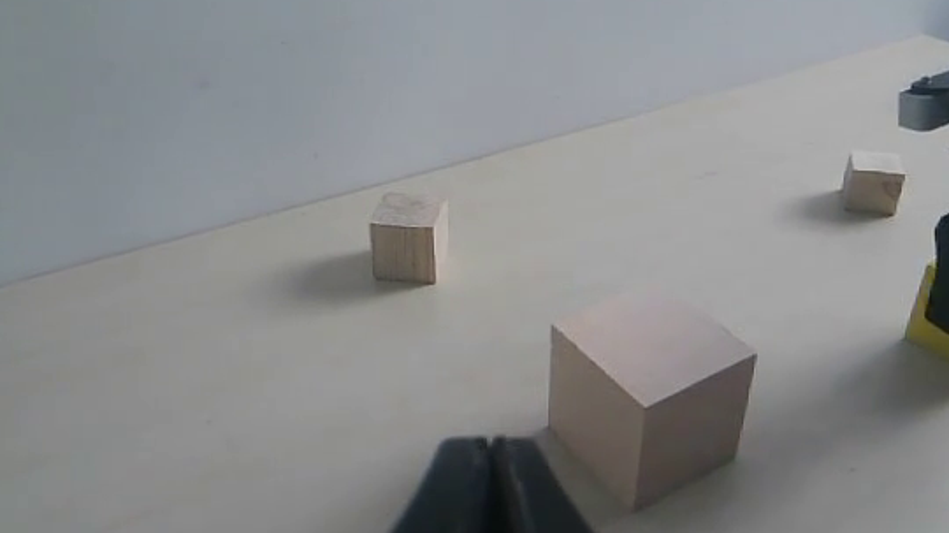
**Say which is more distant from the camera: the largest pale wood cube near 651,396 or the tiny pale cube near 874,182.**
the tiny pale cube

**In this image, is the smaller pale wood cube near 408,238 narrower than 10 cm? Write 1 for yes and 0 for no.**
1

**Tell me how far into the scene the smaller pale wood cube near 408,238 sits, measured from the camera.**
63.8 cm

